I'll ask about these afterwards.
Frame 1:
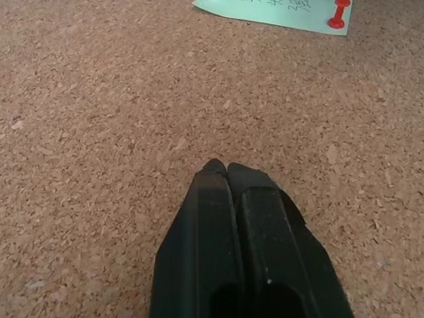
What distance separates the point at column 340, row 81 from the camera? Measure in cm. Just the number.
13.9
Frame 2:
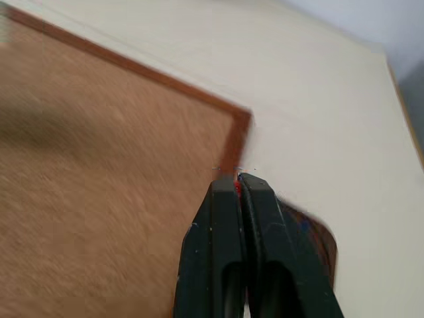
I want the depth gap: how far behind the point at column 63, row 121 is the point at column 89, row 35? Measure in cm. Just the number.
9.1
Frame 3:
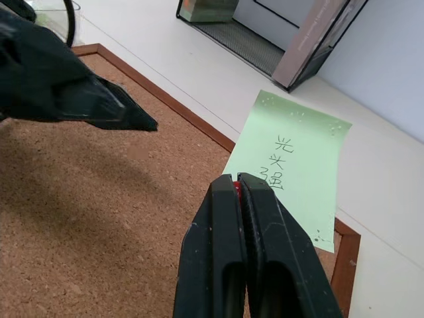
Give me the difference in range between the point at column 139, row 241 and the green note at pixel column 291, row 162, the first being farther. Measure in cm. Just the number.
5.2
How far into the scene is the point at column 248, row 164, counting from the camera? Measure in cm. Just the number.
12.3
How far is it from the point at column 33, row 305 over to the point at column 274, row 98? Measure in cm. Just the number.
17.0
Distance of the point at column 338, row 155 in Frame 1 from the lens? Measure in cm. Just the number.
11.6
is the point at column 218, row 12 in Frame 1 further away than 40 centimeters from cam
no
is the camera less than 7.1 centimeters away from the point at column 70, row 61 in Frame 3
no
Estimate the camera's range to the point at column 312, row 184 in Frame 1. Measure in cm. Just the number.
10.8
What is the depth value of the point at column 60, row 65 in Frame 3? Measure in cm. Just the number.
10.7
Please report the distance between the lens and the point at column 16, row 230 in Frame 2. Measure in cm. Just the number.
14.9
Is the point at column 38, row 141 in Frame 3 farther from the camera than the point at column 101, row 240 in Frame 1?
yes
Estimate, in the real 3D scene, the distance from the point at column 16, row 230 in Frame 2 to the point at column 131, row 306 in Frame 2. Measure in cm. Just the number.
8.0
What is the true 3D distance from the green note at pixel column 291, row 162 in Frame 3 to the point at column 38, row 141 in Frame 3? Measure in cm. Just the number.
19.6
